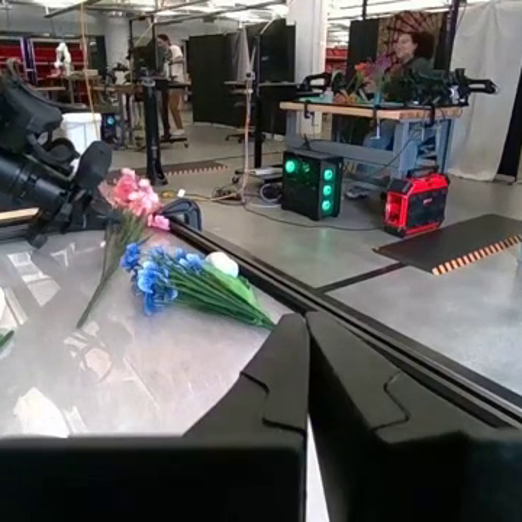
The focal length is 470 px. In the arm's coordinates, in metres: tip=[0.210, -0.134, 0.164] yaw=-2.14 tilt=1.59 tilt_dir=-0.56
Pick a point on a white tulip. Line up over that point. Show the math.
White tulip: pixel (216, 258)
Where the gripper would land: below the picture
Gap right in the picture ≈ -0.048 m
Gap up in the picture ≈ 0.415 m
Picture right, in the arm's axes = (cos(yaw), sin(yaw)) = (cos(-2.14), sin(-2.14)) = (-0.539, -0.842)
Picture up, in the arm's axes = (-sin(yaw), cos(yaw)) = (0.842, -0.539)
Move = gap right × picture right + gap up × picture up = -0.048 × (-0.539, -0.842) + 0.415 × (0.842, -0.539) = (0.375, -0.183) m
New position = tip + move = (0.210, -0.134) + (0.375, -0.183) = (0.585, -0.317) m
Distance to move = √(0.375² + (-0.183)²) = 0.417 m
Lined up already (within 0.02 m)? 0.417 ≥ 0.02, so no
